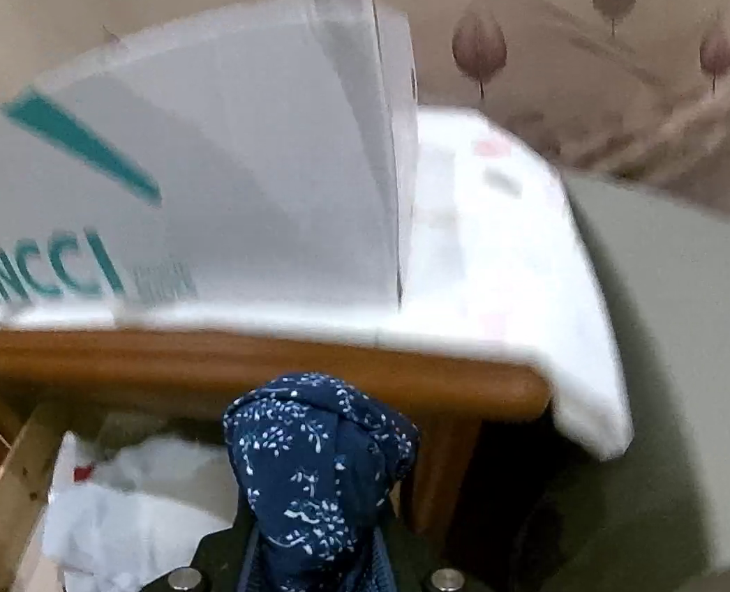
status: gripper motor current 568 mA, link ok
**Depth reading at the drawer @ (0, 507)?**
24.9 cm

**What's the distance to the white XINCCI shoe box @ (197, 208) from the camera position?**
14.7 cm

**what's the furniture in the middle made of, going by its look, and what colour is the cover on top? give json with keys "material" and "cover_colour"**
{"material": "wood", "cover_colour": "white"}

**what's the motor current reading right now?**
568 mA

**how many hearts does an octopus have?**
three hearts

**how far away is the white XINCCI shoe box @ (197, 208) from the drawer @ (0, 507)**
35.8 cm

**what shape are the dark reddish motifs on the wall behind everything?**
like leaves or tulip buds

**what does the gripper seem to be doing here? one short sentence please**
it seems to be moving a piece of patterned cloth into or out of an open drawer.

